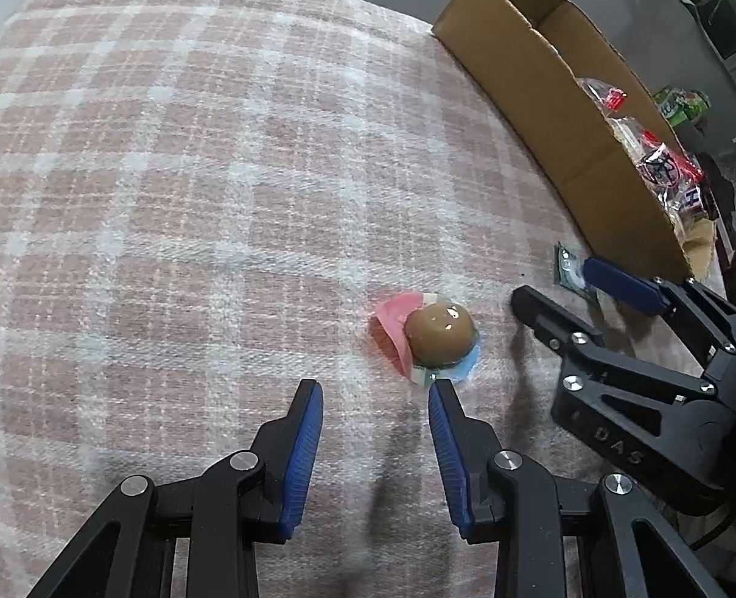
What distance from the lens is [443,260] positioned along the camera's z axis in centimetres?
16.8

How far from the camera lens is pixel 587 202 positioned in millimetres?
195

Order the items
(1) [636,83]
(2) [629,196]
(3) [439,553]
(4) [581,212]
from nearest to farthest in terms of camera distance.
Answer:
1. (3) [439,553]
2. (2) [629,196]
3. (4) [581,212]
4. (1) [636,83]

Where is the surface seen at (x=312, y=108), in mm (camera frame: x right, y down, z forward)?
(-27, -92, 162)

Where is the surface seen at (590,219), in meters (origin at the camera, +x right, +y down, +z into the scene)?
(0.138, -0.049, 0.199)

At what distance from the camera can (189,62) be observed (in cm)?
14.3

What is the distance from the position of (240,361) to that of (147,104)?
0.123 meters

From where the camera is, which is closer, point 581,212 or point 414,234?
point 414,234

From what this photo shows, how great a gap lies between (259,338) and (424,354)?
6.3 centimetres

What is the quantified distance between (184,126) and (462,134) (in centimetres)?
14.8

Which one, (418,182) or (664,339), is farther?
(664,339)

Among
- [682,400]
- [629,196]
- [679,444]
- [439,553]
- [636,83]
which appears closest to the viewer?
[679,444]

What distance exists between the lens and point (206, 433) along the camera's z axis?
0.112m

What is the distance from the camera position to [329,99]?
0.167 metres

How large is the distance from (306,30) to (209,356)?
0.603 ft

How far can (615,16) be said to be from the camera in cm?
46.3

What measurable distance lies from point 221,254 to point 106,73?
0.120m

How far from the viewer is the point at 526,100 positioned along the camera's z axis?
19.3 centimetres

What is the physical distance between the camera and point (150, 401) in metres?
0.108

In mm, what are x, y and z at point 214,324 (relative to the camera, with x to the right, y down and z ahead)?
(-54, 9, 123)

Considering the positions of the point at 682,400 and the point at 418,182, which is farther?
the point at 418,182

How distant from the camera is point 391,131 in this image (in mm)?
176

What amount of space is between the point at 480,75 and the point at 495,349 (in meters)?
0.180
